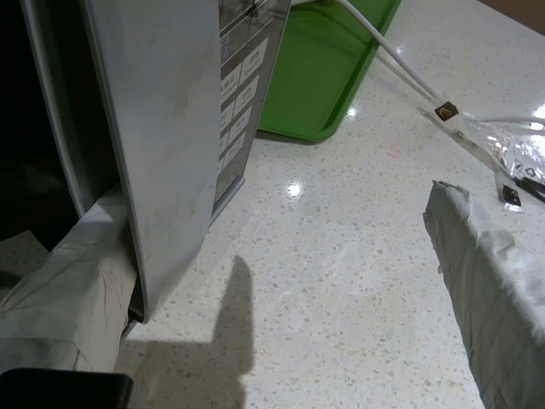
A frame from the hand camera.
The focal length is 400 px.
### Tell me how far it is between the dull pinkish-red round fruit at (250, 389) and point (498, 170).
I'd need a view that shows the dull pinkish-red round fruit, and this one doesn't.

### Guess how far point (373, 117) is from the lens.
Point (373, 117) is at a depth of 15.2 in.

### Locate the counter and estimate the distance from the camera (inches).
(339, 284), 11.4 in

